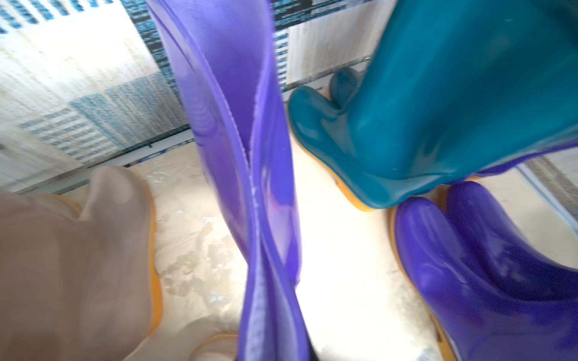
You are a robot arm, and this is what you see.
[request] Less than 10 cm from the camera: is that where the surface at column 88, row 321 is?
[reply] no
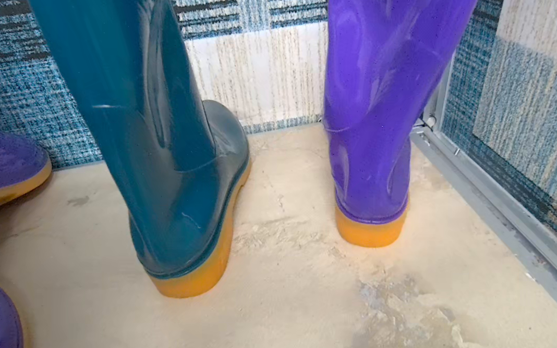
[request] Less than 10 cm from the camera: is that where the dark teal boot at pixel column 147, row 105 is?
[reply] no
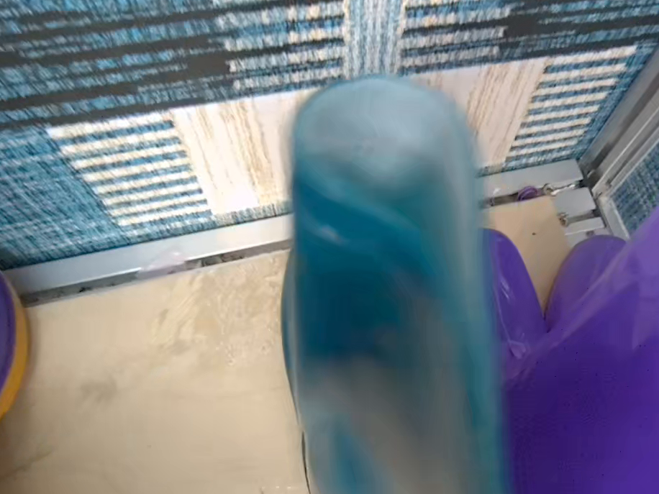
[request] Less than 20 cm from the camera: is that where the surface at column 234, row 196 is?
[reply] no
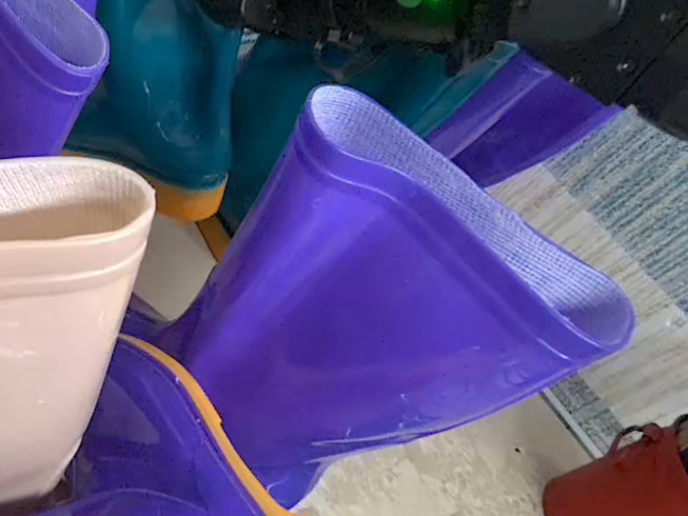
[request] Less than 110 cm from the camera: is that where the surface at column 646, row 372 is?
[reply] yes
